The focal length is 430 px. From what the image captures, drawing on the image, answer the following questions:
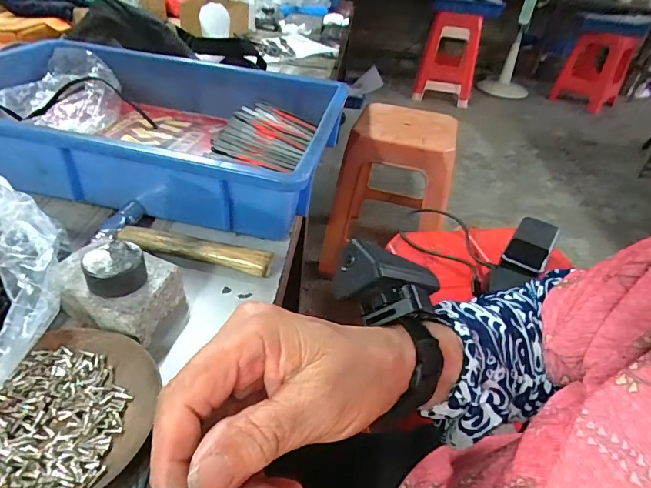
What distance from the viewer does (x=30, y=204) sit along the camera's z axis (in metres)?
0.313

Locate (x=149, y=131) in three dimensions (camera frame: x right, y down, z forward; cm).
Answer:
(-23.0, -14.8, 56.0)

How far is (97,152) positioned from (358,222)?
1.349m

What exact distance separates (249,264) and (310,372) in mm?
195

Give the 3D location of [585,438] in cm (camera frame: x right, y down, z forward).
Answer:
(11.9, 8.8, 19.5)

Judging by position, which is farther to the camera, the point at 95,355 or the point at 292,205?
the point at 292,205

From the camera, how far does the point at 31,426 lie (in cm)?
23.0

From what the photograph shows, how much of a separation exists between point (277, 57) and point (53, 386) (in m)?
0.852

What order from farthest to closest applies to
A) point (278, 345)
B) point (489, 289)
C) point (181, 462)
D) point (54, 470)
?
point (489, 289), point (54, 470), point (278, 345), point (181, 462)

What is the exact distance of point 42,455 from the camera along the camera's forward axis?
0.219 metres

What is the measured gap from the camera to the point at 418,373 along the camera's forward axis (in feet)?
0.710

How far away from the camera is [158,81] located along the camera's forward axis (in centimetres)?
60.5

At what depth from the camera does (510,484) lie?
0.217m

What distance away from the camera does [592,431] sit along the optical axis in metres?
0.194

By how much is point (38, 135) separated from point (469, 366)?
0.386 metres

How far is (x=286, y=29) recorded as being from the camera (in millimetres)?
1118

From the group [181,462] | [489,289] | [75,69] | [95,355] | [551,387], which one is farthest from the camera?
[75,69]

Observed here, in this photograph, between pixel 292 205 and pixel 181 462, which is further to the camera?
pixel 292 205

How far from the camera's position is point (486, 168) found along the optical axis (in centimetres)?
223.0

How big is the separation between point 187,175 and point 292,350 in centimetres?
23.7

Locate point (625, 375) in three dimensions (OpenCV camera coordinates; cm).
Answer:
(13.8, 6.0, 19.6)

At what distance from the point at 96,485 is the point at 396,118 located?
1.157 m

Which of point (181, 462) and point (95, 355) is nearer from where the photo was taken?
point (181, 462)
